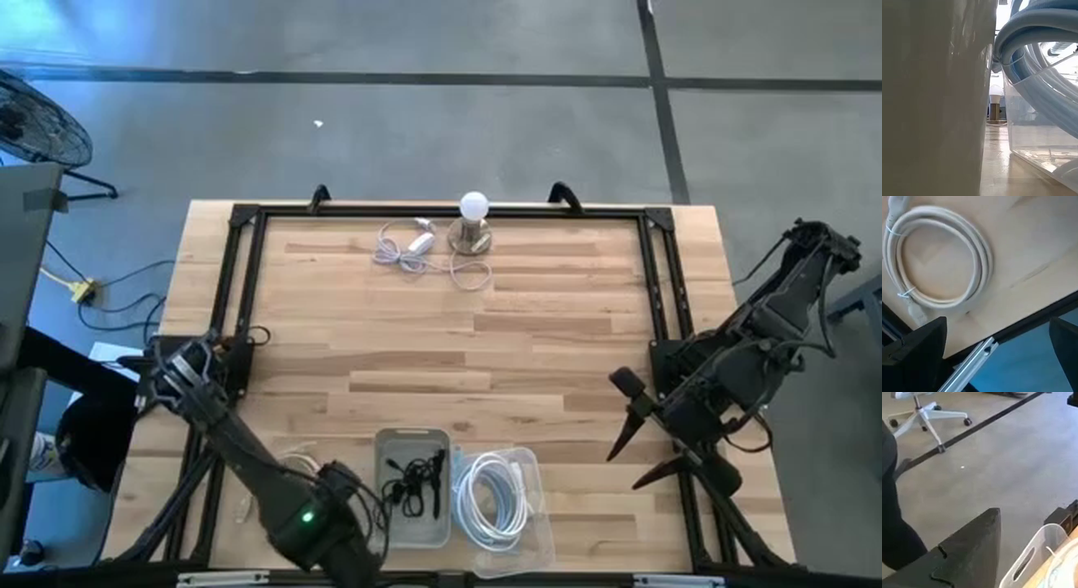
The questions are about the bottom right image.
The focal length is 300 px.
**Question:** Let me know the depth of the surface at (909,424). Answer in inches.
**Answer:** around 90.6 inches

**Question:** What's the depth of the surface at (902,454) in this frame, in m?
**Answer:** around 2.254 meters

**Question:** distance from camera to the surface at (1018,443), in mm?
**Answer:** around 2203 millimeters

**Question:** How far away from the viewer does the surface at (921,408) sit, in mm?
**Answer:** around 2298 millimeters

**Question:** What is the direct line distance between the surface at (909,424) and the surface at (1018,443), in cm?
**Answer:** around 83.3 centimeters

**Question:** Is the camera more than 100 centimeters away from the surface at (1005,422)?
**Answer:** yes

